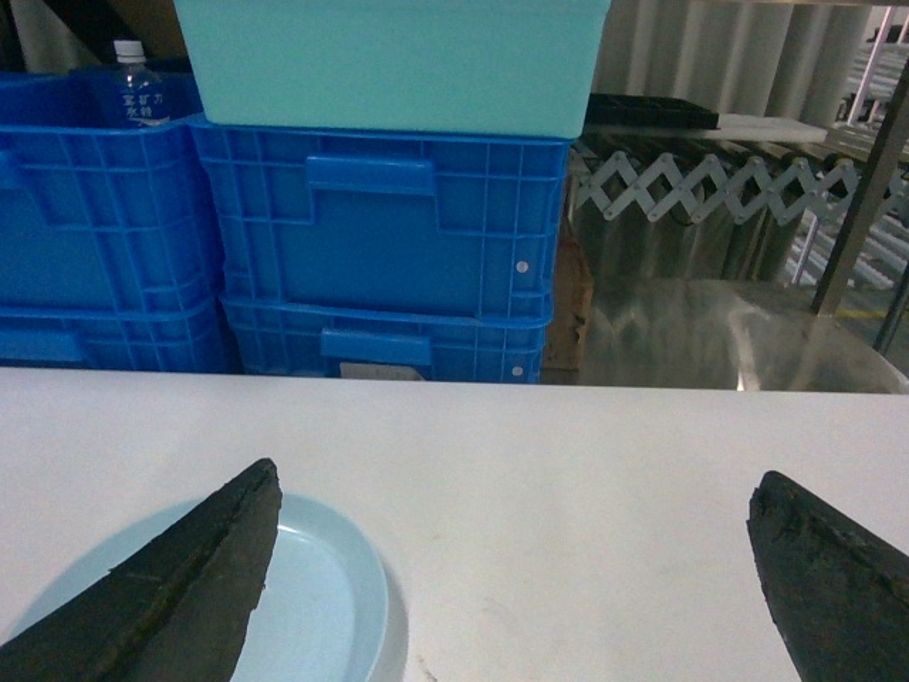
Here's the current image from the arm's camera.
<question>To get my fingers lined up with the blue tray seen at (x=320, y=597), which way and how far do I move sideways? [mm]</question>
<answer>92 millimetres left</answer>
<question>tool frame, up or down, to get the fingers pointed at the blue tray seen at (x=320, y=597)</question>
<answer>down</answer>
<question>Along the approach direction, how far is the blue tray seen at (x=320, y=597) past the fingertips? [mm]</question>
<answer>~129 millimetres</answer>
